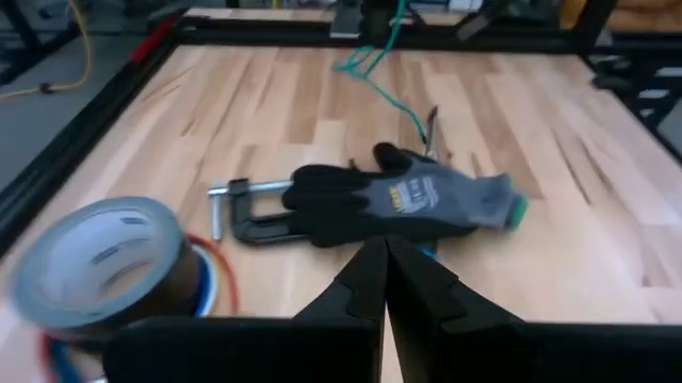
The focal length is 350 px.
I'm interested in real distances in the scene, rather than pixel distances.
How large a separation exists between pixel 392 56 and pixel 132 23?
297.1 centimetres

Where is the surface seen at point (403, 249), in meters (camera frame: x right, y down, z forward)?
(0.016, 0.015, 0.092)

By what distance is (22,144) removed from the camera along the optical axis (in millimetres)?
1688

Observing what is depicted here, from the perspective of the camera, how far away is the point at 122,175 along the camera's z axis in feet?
1.300

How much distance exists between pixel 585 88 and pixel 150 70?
2.270 feet

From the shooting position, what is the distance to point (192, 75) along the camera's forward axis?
55.3 cm

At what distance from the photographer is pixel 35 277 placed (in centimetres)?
22.8

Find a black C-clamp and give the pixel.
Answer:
[246, 207]

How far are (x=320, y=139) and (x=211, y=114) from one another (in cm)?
16.4

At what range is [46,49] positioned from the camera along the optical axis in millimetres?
2354

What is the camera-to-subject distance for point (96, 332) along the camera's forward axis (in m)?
0.210

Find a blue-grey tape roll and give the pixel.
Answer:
[101,261]

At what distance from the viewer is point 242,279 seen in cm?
30.9

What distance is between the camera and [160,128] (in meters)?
0.457

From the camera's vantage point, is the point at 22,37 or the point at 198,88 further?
the point at 22,37

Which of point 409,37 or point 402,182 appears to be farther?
point 409,37

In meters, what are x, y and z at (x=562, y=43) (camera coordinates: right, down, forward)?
(0.391, -0.273, 0.611)

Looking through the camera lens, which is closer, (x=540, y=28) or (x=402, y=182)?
(x=402, y=182)

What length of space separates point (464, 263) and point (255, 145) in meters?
0.282

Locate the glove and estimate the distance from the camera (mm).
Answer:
(416, 201), 320 mm
